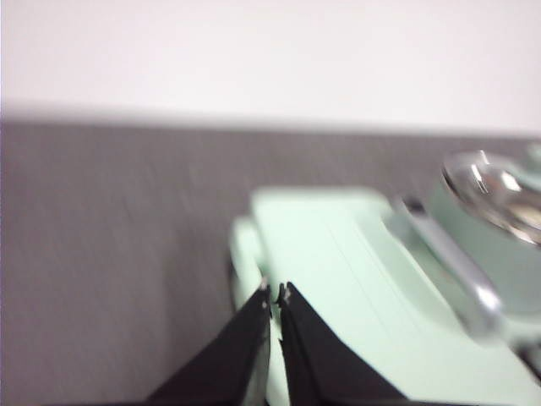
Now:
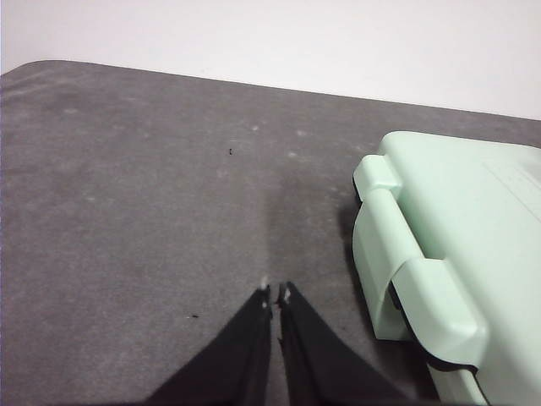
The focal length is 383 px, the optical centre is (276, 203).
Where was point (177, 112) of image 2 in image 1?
[74, 170]
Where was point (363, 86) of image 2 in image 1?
[253, 116]
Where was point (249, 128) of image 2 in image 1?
[146, 179]
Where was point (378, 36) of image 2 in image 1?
[259, 74]
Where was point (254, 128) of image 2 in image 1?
[152, 179]
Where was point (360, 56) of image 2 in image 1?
[246, 91]
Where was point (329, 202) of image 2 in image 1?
[220, 252]
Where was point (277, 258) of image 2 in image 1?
[175, 319]
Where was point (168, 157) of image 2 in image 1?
[69, 228]
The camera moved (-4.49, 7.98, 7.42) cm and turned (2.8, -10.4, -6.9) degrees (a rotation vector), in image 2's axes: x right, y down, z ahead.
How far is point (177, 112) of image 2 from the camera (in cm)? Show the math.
Match in image 1: (74, 170)
Lens distortion: small
Corrected for the turn = (74, 170) rotated by (-2.8, 10.4, 6.9) degrees = (160, 172)
Disparity in y = 172 − 112 = 60 px
Pixels from centre = 172 − 203 = -31 px
Depth = (focal length × move down − pixels from centre × move ahead) ÷ disparity = (383 × 7.98 − (-31) × 7.42) ÷ 60 = (3056.34 − (-230.02)) ÷ 60 = 3286.36 ÷ 60 = 54.8 cm
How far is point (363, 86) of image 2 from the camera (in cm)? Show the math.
Match in image 1: (253, 116)
Lens distortion: small
Corrected for the turn = (253, 116) rotated by (-2.8, 10.4, 6.9) degrees = (332, 137)
Disparity in y = 137 − 86 = 51 px
Pixels from centre = 137 − 203 = -66 px
Depth = (focal length × move down − pixels from centre × move ahead) ÷ disparity = (383 × 7.98 − (-66) × 7.42) ÷ 51 = (3056.34 − (-489.72)) ÷ 51 = 3546.06 ÷ 51 = 69.5 cm
